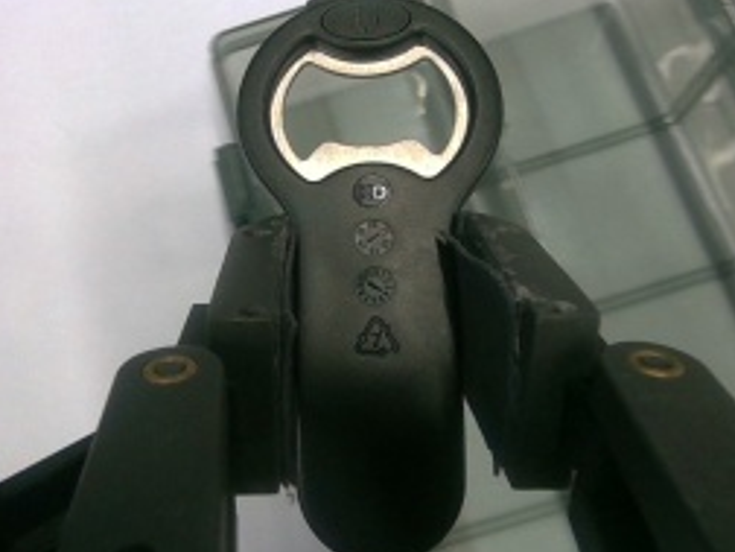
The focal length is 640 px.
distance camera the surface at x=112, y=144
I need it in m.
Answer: ~0.214 m.
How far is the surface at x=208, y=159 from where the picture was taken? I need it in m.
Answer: ~0.210 m.
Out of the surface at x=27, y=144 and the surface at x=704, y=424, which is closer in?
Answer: The surface at x=704, y=424.
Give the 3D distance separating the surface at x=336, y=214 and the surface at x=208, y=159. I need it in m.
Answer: ~0.134 m.
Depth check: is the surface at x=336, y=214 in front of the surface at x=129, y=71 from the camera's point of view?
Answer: Yes.
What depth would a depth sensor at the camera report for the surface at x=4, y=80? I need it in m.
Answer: ~0.224 m.
